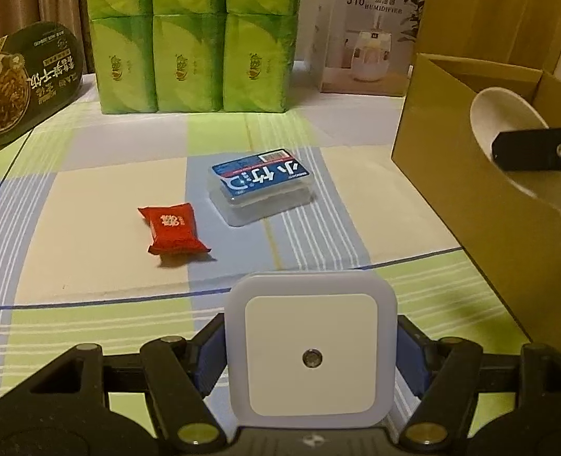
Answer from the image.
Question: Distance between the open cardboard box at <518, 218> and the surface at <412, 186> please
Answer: Just about 5.8 inches.

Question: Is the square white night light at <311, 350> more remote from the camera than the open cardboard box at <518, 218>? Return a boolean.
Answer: False

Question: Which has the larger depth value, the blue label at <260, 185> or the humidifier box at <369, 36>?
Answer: The humidifier box, by depth.

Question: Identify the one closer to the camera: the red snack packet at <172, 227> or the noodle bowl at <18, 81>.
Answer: Looks like the red snack packet.

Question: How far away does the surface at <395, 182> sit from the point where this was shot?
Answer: About 15.3 inches from the camera.

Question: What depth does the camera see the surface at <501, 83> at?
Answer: Somewhere near 14.7 inches.

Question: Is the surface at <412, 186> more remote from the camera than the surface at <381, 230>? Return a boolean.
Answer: True

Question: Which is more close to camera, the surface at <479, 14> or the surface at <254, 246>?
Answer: It looks like the surface at <254, 246> is nearer.

